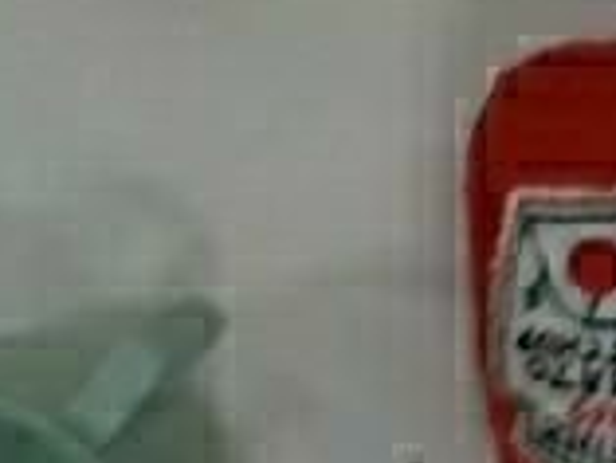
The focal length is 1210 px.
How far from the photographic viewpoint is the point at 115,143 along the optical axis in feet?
1.119

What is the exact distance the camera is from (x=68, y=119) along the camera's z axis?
0.343m

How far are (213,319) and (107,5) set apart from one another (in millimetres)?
91

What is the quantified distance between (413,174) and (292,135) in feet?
0.115

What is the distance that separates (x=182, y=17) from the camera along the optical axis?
0.345 meters

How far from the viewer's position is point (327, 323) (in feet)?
1.080

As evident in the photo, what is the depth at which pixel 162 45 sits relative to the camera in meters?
0.345

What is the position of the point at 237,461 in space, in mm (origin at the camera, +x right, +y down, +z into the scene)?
(-19, 61, 323)

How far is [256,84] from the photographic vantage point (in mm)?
341

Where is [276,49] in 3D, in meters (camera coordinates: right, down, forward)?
(-0.008, -0.050, 0.342)

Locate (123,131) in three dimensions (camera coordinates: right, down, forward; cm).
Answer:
(-4.9, -2.7, 34.2)

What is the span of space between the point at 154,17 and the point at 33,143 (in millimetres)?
47

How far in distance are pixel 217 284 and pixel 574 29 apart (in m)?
0.120

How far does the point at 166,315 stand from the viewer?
1.098 feet

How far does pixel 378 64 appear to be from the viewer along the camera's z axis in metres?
0.340

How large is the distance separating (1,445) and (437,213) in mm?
137

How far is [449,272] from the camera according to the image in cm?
33.2

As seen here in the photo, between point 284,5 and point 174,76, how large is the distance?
0.117 ft
